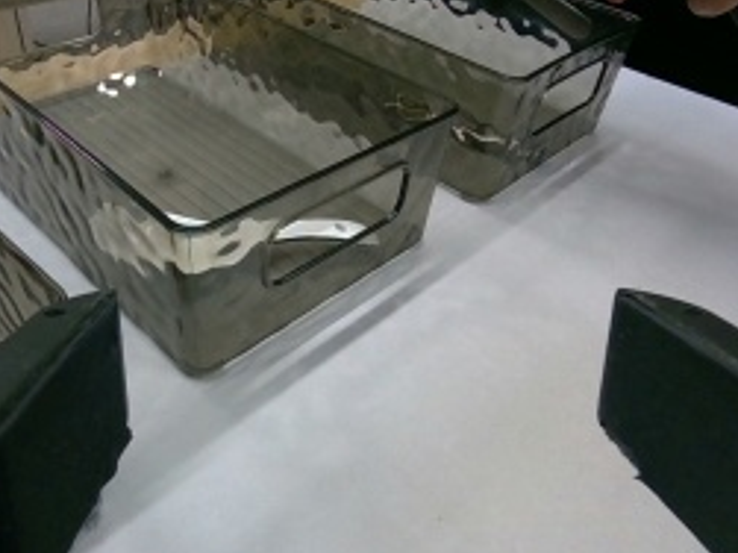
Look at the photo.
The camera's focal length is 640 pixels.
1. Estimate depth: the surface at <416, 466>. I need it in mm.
236
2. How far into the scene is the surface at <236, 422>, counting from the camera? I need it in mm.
239
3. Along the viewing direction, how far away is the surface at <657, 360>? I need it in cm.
8.8
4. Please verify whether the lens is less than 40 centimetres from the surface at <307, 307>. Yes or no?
Yes
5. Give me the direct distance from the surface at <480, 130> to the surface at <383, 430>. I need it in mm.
177
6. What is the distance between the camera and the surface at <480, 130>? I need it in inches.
13.6
